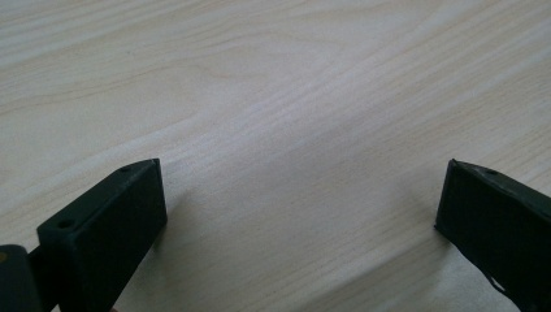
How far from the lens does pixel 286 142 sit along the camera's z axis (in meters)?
0.110

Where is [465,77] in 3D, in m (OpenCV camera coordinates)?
(0.081, -0.034, 0.120)

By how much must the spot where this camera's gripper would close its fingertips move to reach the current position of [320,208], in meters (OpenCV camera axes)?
(0.006, 0.011, -0.014)

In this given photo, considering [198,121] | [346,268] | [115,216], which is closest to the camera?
[115,216]

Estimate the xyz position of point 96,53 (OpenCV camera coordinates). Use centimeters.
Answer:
(-8.2, -4.7, 12.9)

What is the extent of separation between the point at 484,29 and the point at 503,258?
112mm

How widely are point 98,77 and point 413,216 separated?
0.141 meters

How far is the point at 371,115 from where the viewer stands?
113 millimetres

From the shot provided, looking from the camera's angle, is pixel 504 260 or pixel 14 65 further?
pixel 14 65

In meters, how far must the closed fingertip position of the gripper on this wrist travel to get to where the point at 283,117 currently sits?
0.024

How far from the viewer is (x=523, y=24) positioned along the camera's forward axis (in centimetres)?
13.0

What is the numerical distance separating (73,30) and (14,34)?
2.7 cm

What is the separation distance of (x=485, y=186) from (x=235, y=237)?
0.245 feet

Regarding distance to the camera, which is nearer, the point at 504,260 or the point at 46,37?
the point at 504,260

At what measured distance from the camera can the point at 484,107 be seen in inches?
4.48

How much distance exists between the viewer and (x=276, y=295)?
0.091 m

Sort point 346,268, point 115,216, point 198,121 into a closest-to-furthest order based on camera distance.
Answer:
point 115,216, point 346,268, point 198,121

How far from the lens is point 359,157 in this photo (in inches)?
4.20

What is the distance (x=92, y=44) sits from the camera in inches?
5.15

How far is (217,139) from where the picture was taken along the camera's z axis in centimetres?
11.1

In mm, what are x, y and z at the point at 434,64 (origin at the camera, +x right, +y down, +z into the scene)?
(70, -40, 123)

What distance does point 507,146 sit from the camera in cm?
10.8

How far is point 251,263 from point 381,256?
0.044 m

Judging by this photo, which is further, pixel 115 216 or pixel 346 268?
pixel 346 268

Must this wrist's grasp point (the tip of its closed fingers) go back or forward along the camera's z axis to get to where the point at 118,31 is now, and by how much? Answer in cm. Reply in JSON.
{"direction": "forward", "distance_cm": 2.0}

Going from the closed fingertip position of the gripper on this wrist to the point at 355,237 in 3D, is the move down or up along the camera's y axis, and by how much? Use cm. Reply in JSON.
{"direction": "down", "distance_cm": 2.0}

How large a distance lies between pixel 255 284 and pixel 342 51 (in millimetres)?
102
